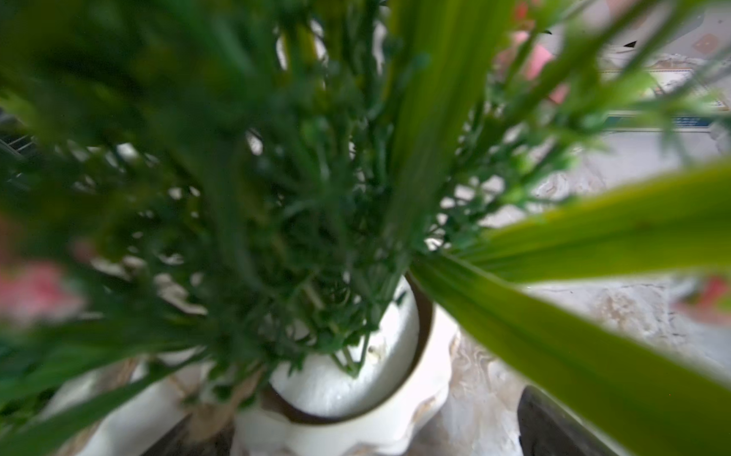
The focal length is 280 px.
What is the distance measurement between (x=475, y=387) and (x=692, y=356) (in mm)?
113

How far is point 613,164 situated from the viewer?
0.213 metres

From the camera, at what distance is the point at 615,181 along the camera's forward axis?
0.203 meters

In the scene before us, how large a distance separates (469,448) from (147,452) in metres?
0.122

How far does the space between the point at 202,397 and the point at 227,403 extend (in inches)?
1.61

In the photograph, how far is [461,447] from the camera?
4.82 inches

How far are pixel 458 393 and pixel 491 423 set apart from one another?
0.058 feet

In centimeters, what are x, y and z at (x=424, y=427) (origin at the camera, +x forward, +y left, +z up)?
(12.8, -2.8, -8.8)

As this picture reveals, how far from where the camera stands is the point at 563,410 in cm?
7.6

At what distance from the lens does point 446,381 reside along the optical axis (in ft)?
0.438

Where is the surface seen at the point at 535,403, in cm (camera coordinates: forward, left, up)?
(8.2, -5.2, -5.0)

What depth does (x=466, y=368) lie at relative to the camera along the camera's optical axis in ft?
0.462

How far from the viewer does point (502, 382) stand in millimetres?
136

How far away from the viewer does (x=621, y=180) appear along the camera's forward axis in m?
0.203

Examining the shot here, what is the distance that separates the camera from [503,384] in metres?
0.135

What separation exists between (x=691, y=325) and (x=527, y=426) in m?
0.137

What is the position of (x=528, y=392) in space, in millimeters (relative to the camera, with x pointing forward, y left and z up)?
(87, -52, -49)
